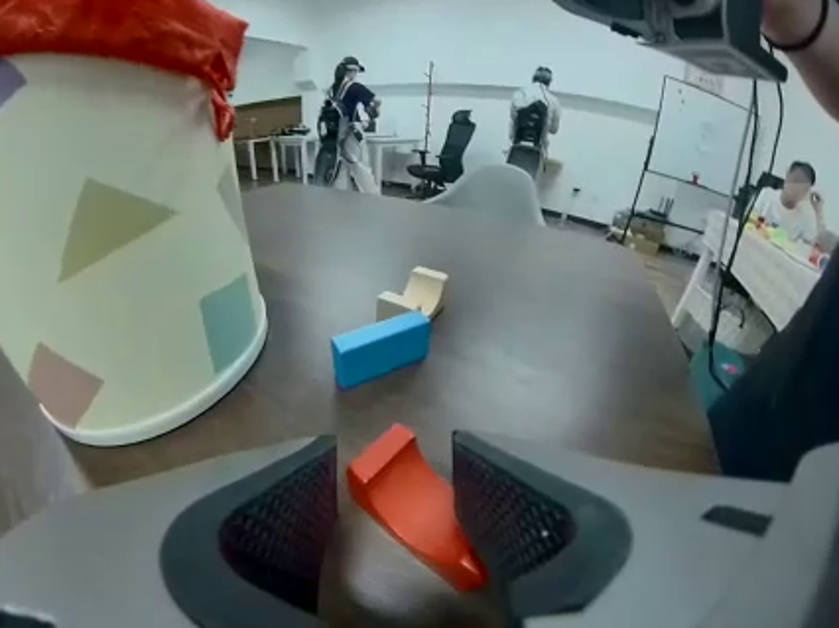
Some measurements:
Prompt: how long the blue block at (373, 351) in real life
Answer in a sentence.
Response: In the real world, the longest dimension of the blue block at (373, 351) is about 0.062m.

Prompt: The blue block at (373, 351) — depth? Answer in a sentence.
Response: The distance from the camera to the blue block at (373, 351) comes out to 0.167m.

